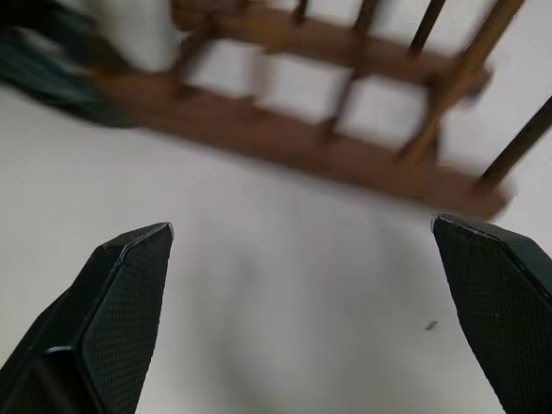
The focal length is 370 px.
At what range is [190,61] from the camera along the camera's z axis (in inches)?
8.87

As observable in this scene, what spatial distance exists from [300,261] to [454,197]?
0.076 metres

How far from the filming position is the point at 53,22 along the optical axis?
0.168 m

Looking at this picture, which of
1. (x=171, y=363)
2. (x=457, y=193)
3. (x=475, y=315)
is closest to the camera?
(x=475, y=315)

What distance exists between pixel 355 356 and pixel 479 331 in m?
0.057

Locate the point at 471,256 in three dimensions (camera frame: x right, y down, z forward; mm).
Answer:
(44, 11, 84)

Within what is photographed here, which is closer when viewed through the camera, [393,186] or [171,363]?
[171,363]

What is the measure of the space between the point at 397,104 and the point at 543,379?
0.619 ft

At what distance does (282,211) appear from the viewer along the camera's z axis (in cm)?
17.2

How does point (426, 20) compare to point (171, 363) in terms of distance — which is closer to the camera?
point (171, 363)

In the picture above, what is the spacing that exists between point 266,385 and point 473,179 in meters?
0.127

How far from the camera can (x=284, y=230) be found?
165 mm

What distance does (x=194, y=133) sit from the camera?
0.185m

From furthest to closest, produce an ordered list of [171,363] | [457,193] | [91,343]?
[457,193] → [171,363] → [91,343]

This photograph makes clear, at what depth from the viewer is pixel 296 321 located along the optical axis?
0.140m

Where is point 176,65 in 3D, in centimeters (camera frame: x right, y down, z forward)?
(-5.8, -8.3, 21.8)

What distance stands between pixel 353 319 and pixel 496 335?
6.7cm

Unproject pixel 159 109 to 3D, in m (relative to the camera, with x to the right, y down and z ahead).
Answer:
(-0.057, -0.048, 0.182)

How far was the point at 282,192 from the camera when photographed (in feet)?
0.588

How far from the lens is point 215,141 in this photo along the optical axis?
186 mm

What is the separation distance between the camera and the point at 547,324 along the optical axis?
0.203ft

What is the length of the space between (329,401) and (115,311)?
0.087 m

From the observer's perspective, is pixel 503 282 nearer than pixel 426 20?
Yes
